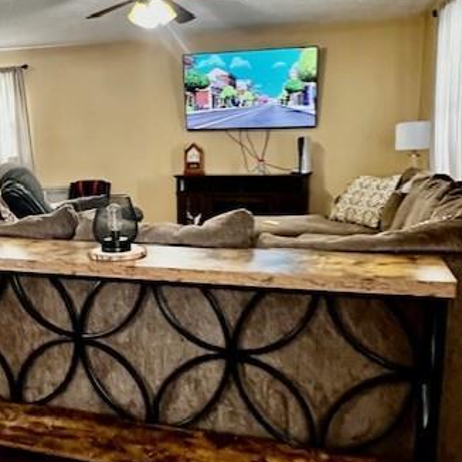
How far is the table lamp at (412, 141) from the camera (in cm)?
432.8
